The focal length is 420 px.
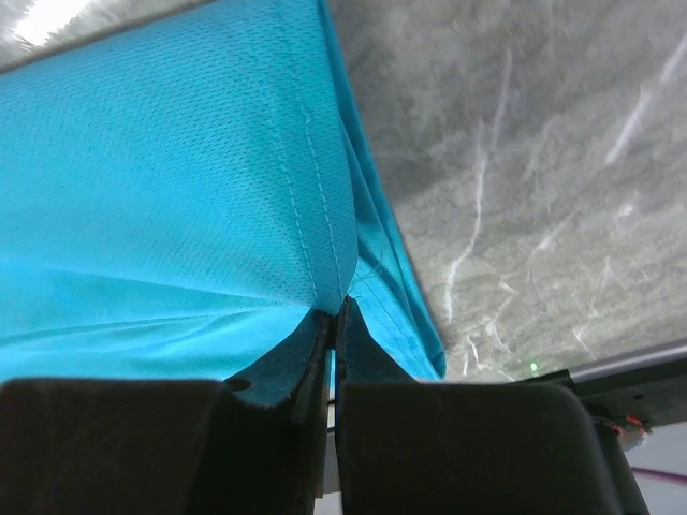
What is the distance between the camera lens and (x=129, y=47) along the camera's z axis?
11.9 cm

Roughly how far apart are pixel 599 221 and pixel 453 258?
0.192 ft

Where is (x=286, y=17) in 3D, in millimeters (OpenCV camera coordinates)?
(-18, -63, 111)

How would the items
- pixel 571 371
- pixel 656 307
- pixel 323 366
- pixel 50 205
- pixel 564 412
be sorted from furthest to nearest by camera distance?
pixel 571 371
pixel 656 307
pixel 50 205
pixel 323 366
pixel 564 412

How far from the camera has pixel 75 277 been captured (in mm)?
183

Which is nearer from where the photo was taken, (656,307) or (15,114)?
(15,114)

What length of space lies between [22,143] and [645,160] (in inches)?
8.38

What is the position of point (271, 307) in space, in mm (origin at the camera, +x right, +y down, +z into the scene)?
(-36, 23, 185)

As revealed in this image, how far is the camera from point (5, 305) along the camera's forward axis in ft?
0.629

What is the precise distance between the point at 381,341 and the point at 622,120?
5.29 inches

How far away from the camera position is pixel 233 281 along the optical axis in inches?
6.53

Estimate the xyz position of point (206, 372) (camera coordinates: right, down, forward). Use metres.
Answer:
(-0.082, 0.066, 0.237)

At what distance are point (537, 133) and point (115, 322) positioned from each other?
196 mm

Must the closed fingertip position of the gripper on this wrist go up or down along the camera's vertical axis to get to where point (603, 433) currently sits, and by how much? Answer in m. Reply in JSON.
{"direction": "down", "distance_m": 0.089}

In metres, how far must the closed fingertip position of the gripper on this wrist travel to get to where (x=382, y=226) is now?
0.037

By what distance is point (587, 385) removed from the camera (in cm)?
25.4

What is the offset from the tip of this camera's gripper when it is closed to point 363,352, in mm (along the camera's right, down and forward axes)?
(8, 3, -55)

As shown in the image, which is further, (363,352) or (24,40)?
(24,40)

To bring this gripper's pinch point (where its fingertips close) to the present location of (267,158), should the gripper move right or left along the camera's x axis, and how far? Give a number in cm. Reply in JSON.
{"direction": "left", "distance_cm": 2.2}

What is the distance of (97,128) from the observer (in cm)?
13.5

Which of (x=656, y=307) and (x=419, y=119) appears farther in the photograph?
(x=656, y=307)

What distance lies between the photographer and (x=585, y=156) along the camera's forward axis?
0.145 meters

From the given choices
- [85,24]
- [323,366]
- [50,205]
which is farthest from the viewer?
[50,205]

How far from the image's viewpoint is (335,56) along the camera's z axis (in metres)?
0.120

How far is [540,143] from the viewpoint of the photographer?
0.142 metres

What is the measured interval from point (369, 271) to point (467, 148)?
0.063 m

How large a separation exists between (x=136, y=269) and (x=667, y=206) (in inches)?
8.24
